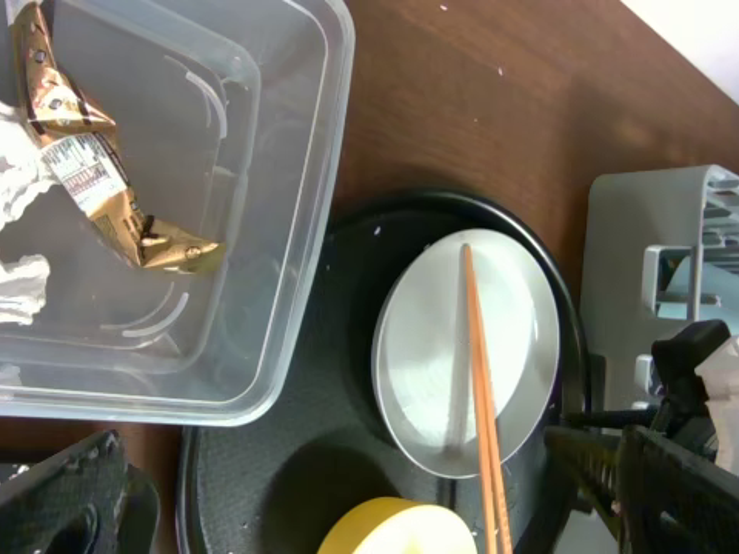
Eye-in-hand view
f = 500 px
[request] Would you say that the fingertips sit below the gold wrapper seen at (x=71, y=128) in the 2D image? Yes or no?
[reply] Yes.
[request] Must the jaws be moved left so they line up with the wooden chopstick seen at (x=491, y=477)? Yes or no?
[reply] No.
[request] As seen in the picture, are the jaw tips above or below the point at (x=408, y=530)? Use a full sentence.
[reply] The jaw tips appear above the point at (x=408, y=530) in the picture.
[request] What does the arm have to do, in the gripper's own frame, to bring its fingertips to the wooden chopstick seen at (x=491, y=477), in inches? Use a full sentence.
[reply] The TCP reaches the wooden chopstick seen at (x=491, y=477) after a tool-frame translation of 3.5 inches right, 9.1 inches down and 8.0 inches forward.
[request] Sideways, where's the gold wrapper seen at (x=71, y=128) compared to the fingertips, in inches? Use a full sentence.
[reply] The sideways correction needed to align the end effector with the gold wrapper seen at (x=71, y=128) is 5.2 inches left.
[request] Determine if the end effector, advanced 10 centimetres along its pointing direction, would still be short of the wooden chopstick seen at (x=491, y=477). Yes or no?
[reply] Yes.
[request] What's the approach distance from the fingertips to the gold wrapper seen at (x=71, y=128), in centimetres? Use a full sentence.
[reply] Depth-wise, along the approach, the gold wrapper seen at (x=71, y=128) lies in front of the fingers by 15.2 centimetres.
